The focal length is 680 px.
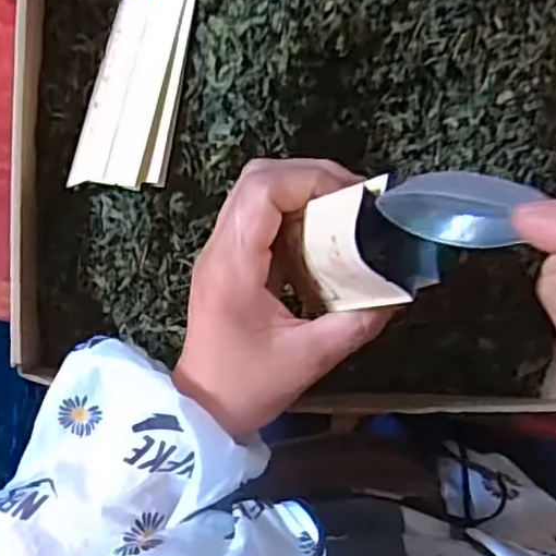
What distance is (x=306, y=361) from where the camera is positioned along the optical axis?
0.32 meters

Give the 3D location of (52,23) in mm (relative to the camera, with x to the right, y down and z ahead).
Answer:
(-129, -139, 407)

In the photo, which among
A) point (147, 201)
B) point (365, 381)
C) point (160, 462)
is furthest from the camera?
point (365, 381)

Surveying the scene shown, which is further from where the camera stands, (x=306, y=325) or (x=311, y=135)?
(x=311, y=135)

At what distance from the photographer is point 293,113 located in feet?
1.26

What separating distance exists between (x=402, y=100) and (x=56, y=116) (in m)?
0.19

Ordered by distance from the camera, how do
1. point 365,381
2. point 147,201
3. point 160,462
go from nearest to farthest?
point 160,462 < point 147,201 < point 365,381

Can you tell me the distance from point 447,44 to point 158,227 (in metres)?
0.17

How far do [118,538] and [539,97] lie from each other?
310mm

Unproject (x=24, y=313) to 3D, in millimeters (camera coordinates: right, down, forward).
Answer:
(-141, 19, 368)

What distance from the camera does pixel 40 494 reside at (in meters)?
0.32

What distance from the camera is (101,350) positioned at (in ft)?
1.07

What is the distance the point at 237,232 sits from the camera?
301mm

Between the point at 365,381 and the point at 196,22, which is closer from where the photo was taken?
the point at 196,22

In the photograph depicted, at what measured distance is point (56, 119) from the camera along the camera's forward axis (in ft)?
1.31

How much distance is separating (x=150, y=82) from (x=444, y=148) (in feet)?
0.54

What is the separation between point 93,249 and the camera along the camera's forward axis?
394 millimetres

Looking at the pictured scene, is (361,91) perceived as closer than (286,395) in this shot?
No

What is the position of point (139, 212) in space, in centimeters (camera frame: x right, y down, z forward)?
(-7.8, -3.4, 38.3)

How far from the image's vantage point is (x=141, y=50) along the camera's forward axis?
0.39 m

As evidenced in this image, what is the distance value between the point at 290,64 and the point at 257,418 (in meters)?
0.18

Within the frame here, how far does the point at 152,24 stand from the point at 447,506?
0.32 metres

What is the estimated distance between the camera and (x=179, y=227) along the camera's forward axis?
392 mm
